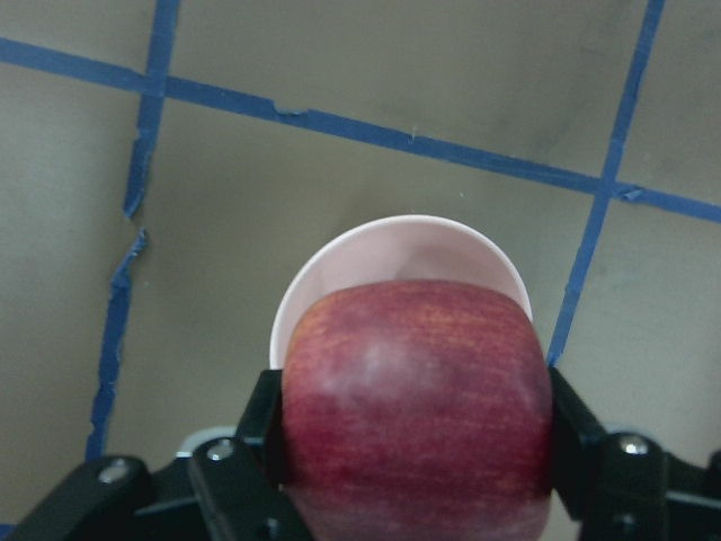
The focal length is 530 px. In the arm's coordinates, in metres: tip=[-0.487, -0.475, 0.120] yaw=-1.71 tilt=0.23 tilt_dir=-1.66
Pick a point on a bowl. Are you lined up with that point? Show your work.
Bowl: pixel (337, 272)
Going straight down, the gripper lands at: (407, 396)
Gap right in the image: about -0.007 m
Gap up in the image: about 0.020 m
Image right, in the arm's axes = (cos(yaw), sin(yaw)) = (cos(-1.71), sin(-1.71)) = (-0.139, -0.990)
Image up, in the arm's axes = (-sin(yaw), cos(yaw)) = (0.990, -0.139)
Move = gap right * image right + gap up * image up = -0.007 * (-0.139, -0.990) + 0.020 * (0.990, -0.139) = (0.021, 0.004) m
New position = tip + move = (-0.487, -0.475) + (0.021, 0.004) = (-0.466, -0.471) m
Length of the move = sqrt(0.021^2 + 0.004^2) = 0.021 m
Lined up (within 0.02 m)? 0.021 >= 0.02, so no
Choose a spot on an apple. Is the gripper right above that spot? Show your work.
Apple: pixel (417, 388)
Going straight down, the gripper lands at: (407, 396)
Gap right in the image: about -0.005 m
Gap up in the image: about 0.015 m
Image right, in the arm's axes = (cos(yaw), sin(yaw)) = (cos(-1.71), sin(-1.71)) = (-0.139, -0.990)
Image up, in the arm's axes = (-sin(yaw), cos(yaw)) = (0.990, -0.139)
Move = gap right * image right + gap up * image up = -0.005 * (-0.139, -0.990) + 0.015 * (0.990, -0.139) = (0.016, 0.003) m
New position = tip + move = (-0.487, -0.475) + (0.016, 0.003) = (-0.471, -0.472) m
Length of the move = sqrt(0.016^2 + 0.003^2) = 0.016 m
Lined up (within 0.02 m)? 0.016 < 0.02, so yes
